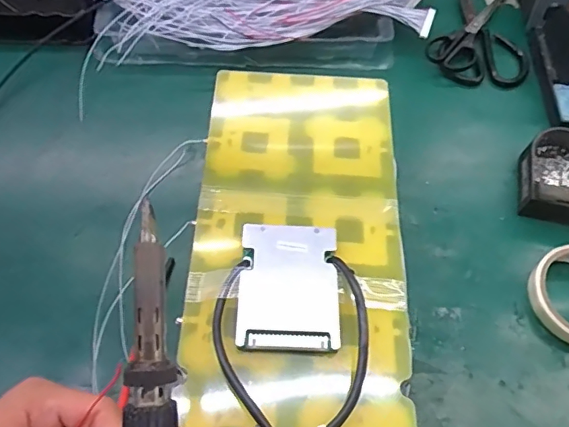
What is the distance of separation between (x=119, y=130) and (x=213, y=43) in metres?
0.143

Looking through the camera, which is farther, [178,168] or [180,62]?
[180,62]

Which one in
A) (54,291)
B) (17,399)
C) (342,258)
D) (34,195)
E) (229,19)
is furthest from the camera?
(229,19)

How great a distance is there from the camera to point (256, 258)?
0.319 metres

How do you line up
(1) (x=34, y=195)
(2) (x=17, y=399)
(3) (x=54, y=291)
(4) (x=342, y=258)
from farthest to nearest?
(1) (x=34, y=195) → (3) (x=54, y=291) → (4) (x=342, y=258) → (2) (x=17, y=399)

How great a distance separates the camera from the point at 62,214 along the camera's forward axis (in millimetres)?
495

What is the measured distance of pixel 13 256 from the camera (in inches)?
17.73

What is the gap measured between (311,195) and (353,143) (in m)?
0.056

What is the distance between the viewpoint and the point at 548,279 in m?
0.479

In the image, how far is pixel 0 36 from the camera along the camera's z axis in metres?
0.618

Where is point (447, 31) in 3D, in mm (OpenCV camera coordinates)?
(199, -222, 624)

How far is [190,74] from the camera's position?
599 mm

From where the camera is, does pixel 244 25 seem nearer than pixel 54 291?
No

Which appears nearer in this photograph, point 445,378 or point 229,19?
point 445,378

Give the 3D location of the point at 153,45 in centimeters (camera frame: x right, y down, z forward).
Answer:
(-15.2, -19.4, 58.6)

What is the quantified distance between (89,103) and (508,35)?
0.509 meters

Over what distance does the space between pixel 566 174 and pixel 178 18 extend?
1.473 ft

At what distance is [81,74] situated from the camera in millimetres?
547

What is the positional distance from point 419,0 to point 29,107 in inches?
18.66

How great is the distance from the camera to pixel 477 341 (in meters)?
0.457

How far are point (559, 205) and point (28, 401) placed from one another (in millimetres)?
474

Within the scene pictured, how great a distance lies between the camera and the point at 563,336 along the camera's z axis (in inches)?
18.03

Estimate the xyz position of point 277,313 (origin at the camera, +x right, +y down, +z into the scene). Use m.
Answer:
(-0.004, 0.059, 0.301)
